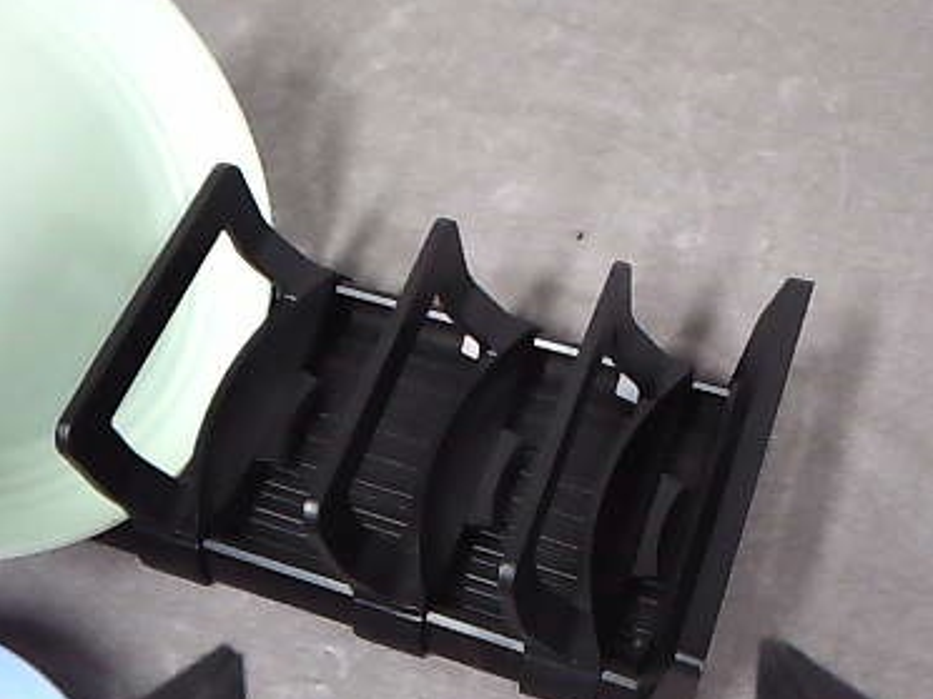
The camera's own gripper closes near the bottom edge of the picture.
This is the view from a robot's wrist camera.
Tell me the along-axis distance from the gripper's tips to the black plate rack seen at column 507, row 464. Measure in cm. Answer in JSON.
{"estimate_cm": 22.9}
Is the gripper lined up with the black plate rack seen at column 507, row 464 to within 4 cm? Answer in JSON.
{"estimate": false}
